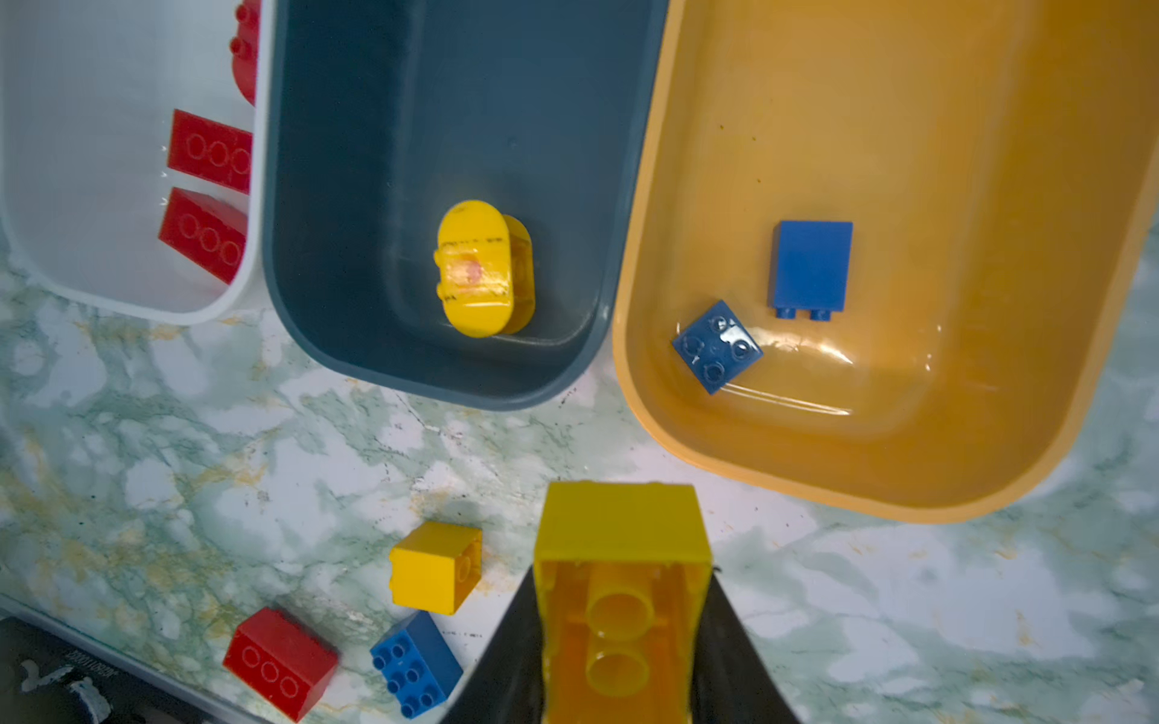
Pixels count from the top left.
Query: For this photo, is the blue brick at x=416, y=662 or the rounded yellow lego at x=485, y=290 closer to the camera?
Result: The rounded yellow lego
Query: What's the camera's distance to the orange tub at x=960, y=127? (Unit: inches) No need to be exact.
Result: 7 in
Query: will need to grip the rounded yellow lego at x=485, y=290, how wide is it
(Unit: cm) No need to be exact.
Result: 5 cm
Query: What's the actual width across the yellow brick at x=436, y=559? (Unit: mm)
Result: 52 mm
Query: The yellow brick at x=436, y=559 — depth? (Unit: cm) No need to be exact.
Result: 22 cm
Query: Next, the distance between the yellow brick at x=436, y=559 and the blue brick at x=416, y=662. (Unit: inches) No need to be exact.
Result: 3 in
